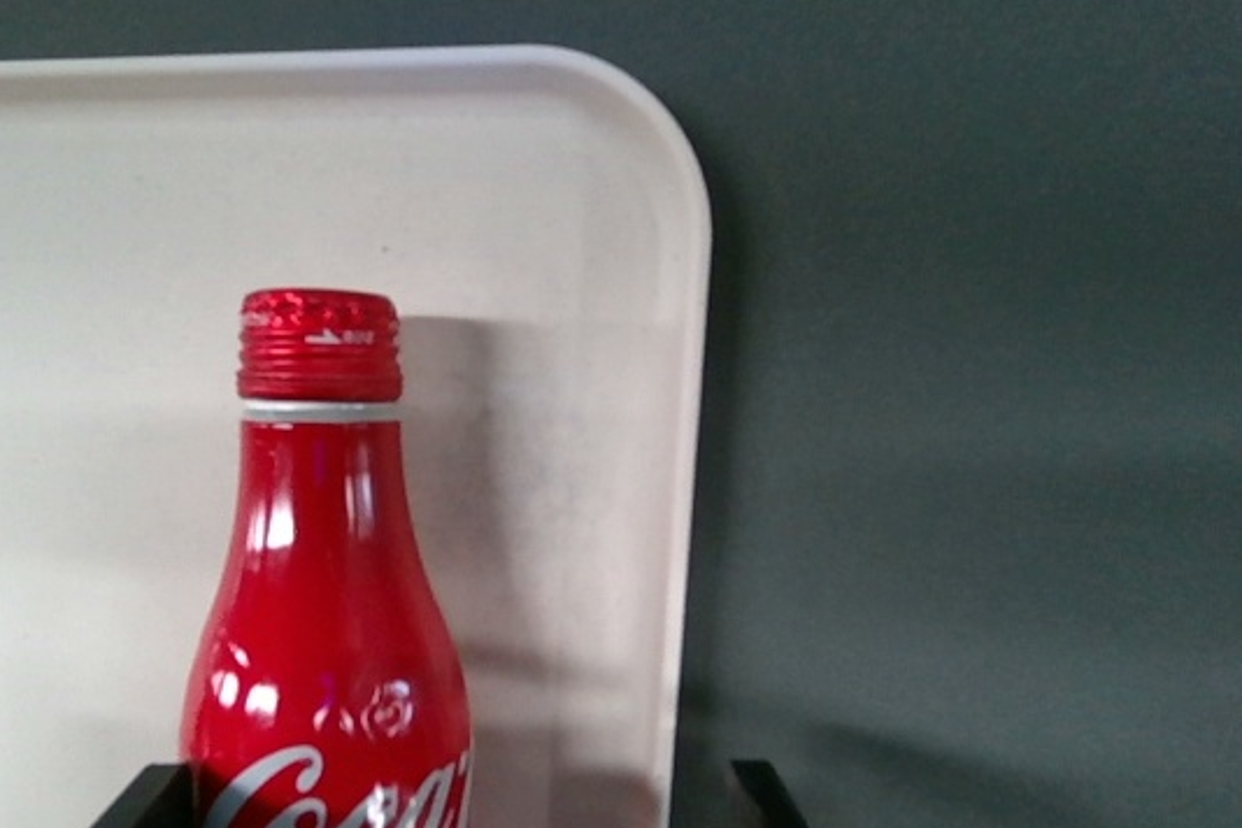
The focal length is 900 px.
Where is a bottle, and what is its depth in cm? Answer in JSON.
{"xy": [324, 712], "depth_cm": 13.4}
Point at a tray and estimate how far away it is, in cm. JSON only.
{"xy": [10, 254], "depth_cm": 20.4}
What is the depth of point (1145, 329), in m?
0.16
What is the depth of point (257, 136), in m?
0.19
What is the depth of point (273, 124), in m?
0.19
